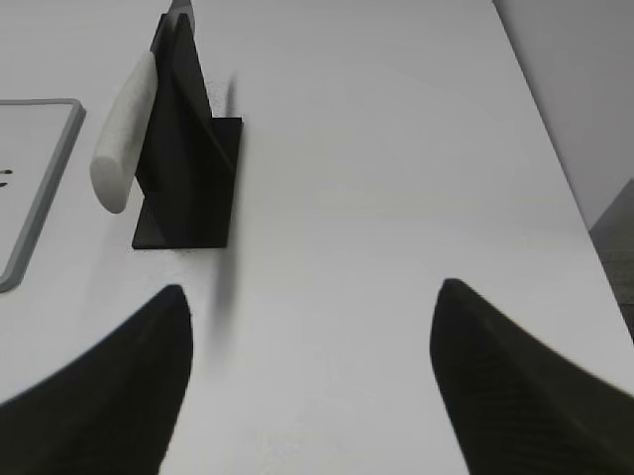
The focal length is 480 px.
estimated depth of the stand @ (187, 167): 40.3 cm
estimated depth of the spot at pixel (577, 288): 39.6 cm
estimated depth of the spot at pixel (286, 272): 40.6 cm
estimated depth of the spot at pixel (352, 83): 54.3 cm
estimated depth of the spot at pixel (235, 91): 53.7 cm
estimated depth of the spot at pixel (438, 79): 54.6 cm
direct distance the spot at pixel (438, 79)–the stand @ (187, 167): 30.3 cm
